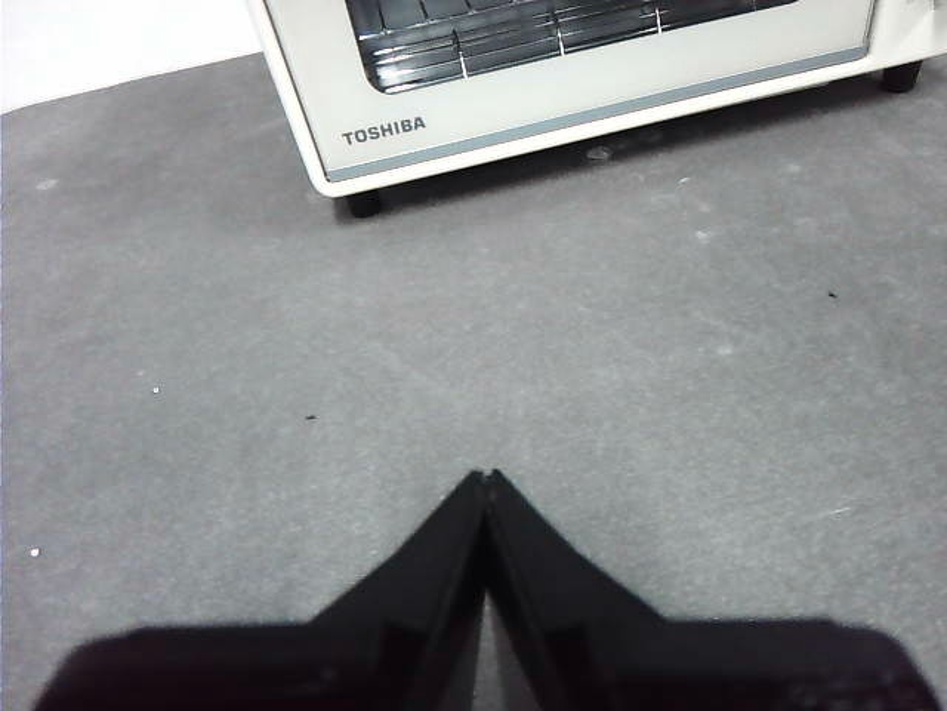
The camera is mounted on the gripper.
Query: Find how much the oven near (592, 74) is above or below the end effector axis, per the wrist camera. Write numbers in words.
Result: Nine centimetres up
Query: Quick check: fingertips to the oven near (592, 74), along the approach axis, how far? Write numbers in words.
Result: Twenty-seven centimetres
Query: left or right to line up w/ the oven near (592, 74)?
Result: Right
